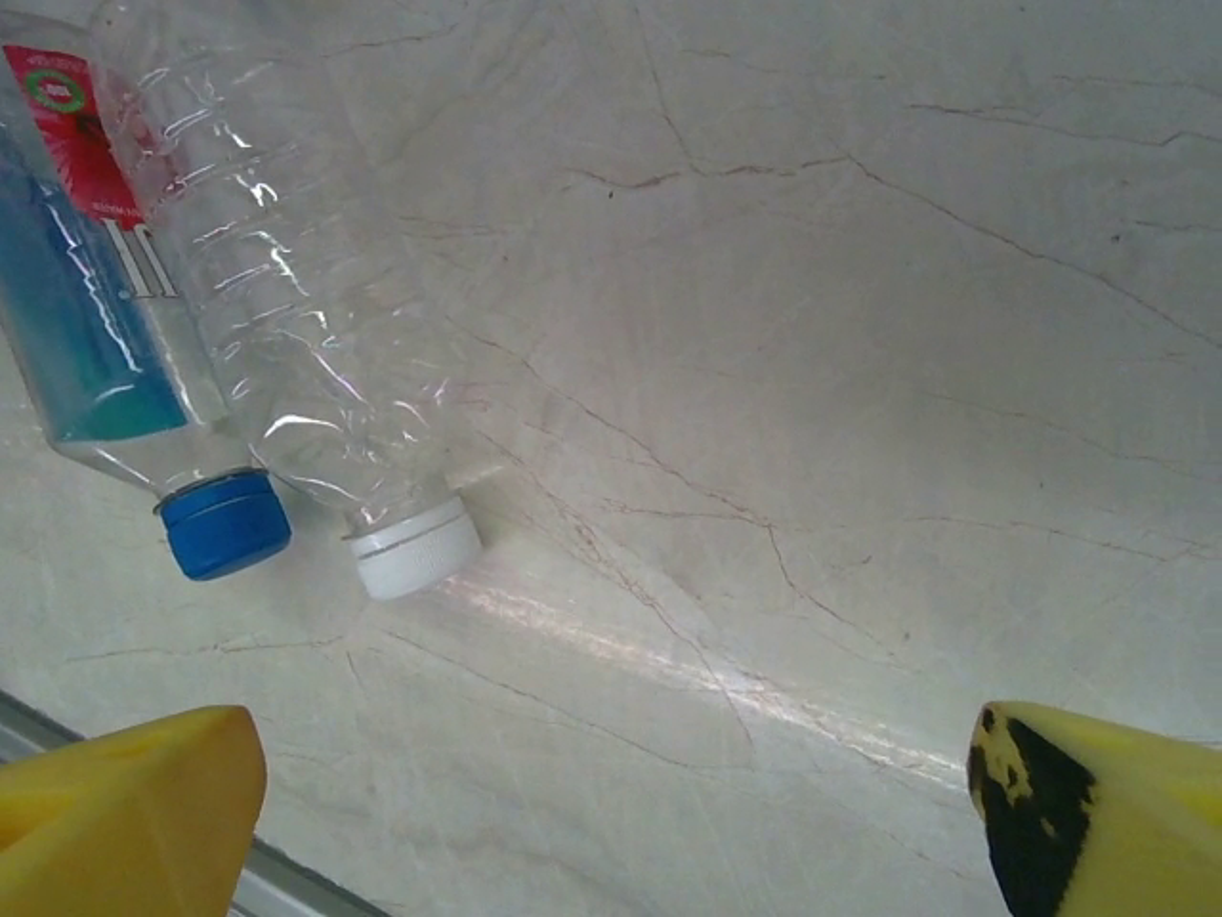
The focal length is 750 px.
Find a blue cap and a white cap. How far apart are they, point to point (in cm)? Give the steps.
Blue cap: pixel (222, 526), depth ≈ 20.1 cm
White cap: pixel (417, 551), depth ≈ 18.7 cm
Difference in the image plane ≈ 5.6 cm
Depth difference = 20.1 - 18.7 = 1.4 cm
Distance = √(difference in the image plane² + depth difference²) = √(5.6² + 1.4²) = 5.8 cm
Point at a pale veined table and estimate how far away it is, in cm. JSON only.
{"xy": [860, 287], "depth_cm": 16.9}
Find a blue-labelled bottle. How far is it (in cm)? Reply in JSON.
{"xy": [77, 344], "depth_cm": 19.3}
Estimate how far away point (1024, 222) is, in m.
0.155
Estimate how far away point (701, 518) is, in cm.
18.8
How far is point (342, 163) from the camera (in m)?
0.217
